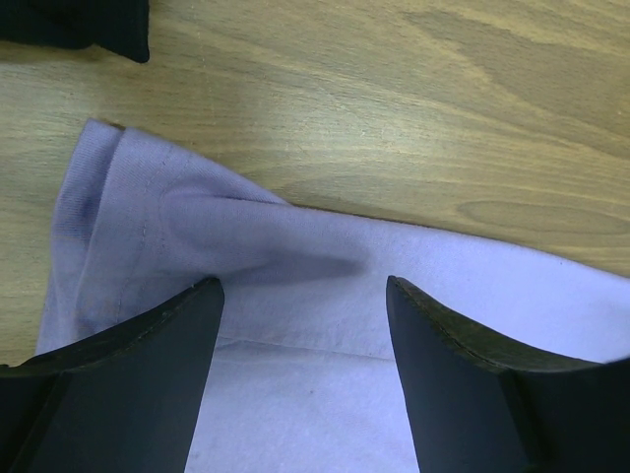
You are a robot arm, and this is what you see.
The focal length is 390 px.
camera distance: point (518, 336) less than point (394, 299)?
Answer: no
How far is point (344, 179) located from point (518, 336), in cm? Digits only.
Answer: 15.1
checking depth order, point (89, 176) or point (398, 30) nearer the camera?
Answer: point (89, 176)
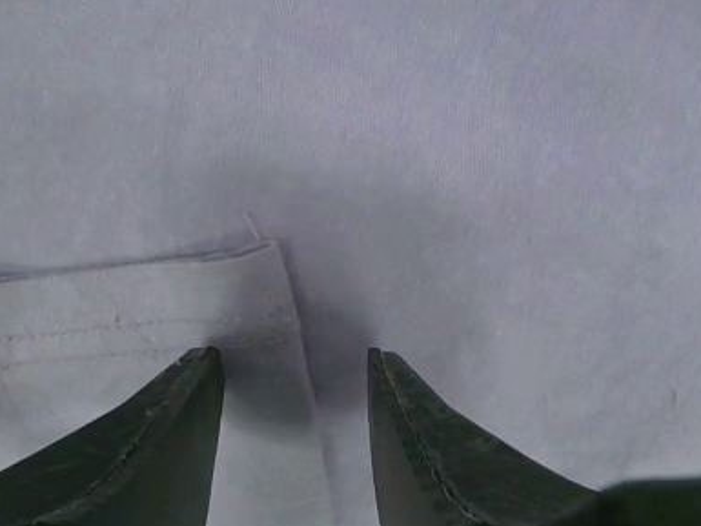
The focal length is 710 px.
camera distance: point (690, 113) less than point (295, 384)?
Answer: yes
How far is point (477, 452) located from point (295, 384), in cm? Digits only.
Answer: 7.8
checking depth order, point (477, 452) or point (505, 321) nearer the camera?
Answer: point (477, 452)
